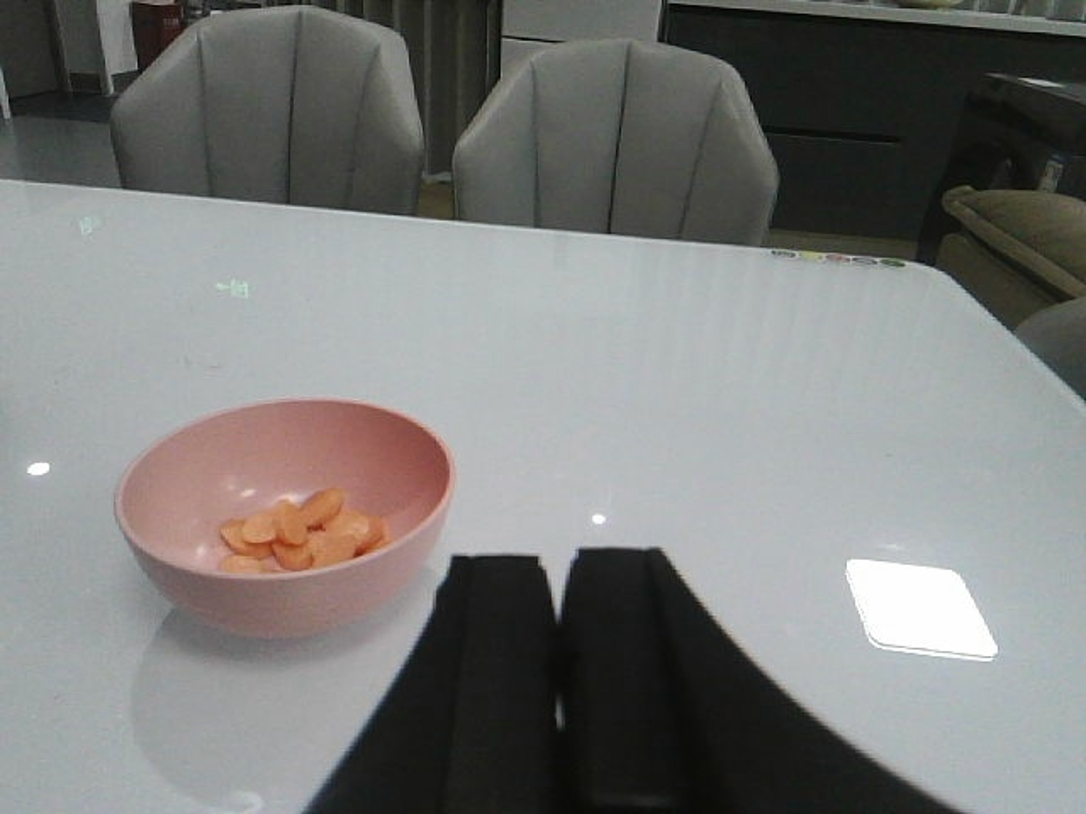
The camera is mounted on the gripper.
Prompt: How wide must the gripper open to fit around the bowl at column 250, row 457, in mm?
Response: About 130 millimeters

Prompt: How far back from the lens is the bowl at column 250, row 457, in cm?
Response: About 41.1 centimeters

